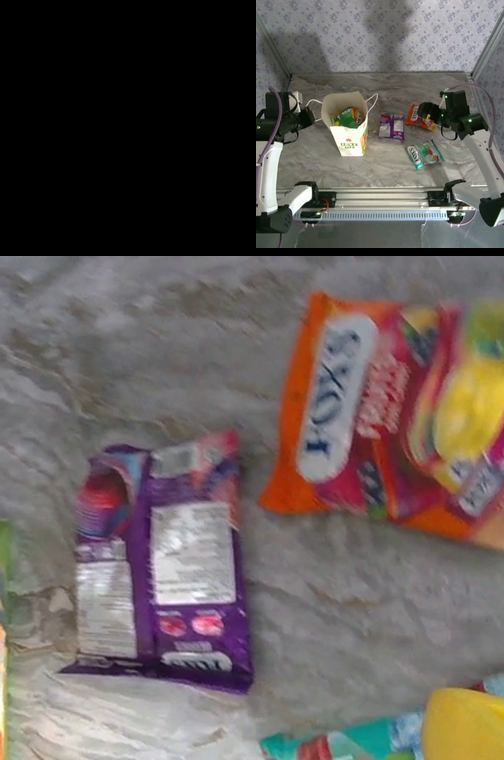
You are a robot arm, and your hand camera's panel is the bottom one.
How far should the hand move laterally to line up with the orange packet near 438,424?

right: 128 millimetres

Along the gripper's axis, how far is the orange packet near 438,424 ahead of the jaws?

approximately 200 millimetres

